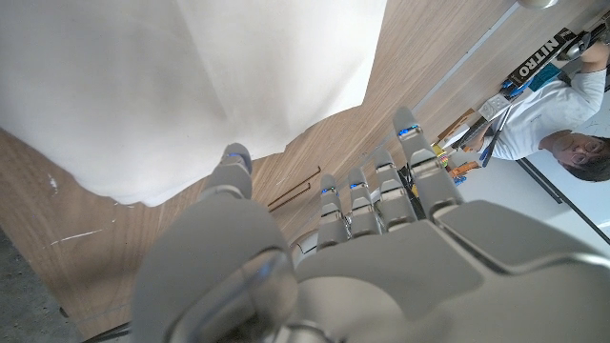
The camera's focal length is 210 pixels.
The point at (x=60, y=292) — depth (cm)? Roughly 28.3 centimeters.
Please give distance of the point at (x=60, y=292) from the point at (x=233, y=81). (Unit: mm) ~365 millimeters
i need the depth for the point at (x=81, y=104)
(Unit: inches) Somewhere near 4.9 inches.
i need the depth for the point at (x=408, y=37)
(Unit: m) About 0.224 meters from the camera.
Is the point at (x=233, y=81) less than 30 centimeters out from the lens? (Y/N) Y.
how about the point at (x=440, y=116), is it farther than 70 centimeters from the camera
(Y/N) N.
